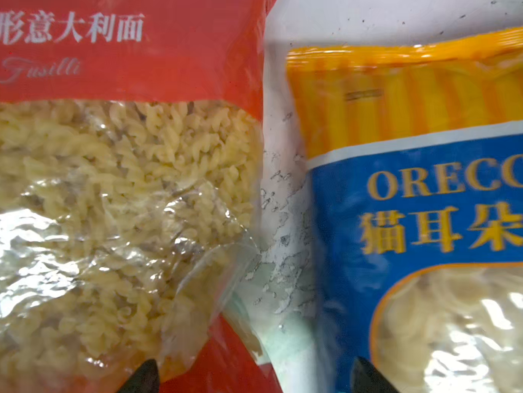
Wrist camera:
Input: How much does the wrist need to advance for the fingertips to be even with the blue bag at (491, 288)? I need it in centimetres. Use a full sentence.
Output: The forward distance from the fingertips along the gripper's axis to the blue bag at (491, 288) is 1.4 cm.
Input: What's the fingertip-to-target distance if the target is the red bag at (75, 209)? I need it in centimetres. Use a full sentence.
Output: The separation between the fingertips and the red bag at (75, 209) measures 8.5 cm.
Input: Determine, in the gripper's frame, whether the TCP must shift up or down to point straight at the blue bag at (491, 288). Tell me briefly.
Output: Move the gripper up.
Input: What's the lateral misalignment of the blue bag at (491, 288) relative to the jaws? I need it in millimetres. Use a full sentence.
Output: Seen from the wrist camera, the blue bag at (491, 288) is offset from the fingertips by 92 mm right.
